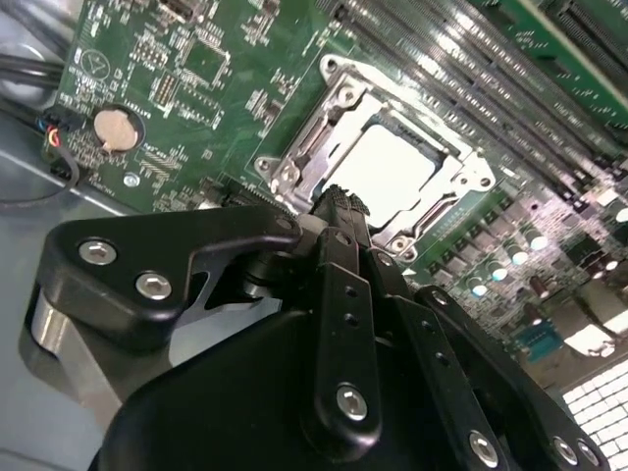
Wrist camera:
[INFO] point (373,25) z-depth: 6 inches
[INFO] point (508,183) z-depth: 8 inches
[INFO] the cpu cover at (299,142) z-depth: 7 inches
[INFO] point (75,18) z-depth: 7 inches
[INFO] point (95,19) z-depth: 6 inches
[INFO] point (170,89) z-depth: 7 inches
